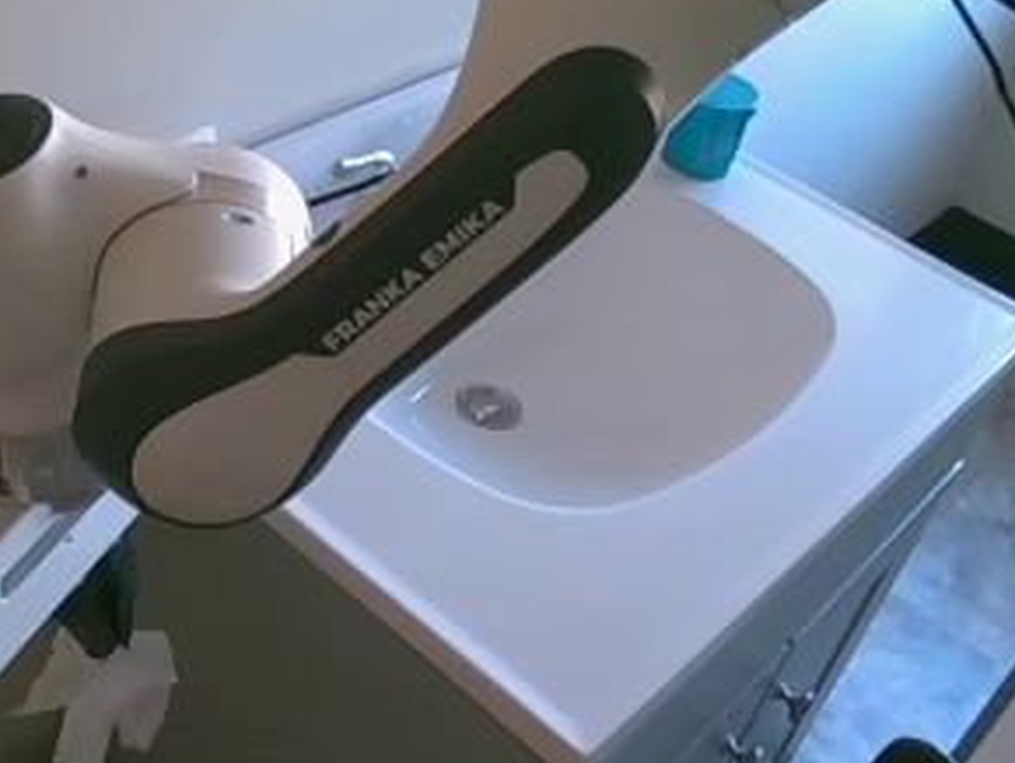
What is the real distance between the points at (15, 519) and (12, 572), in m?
0.030
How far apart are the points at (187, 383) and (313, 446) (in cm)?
5.7
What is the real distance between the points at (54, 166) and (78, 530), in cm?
21.7
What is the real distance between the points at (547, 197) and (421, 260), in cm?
5.0
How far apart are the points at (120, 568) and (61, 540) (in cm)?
8.1
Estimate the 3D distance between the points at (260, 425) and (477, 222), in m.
0.111
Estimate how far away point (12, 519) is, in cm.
64.9
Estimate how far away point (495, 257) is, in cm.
49.9
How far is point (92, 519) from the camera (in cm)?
70.8
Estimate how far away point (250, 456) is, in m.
0.523
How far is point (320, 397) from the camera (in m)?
0.519
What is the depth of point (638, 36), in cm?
47.8
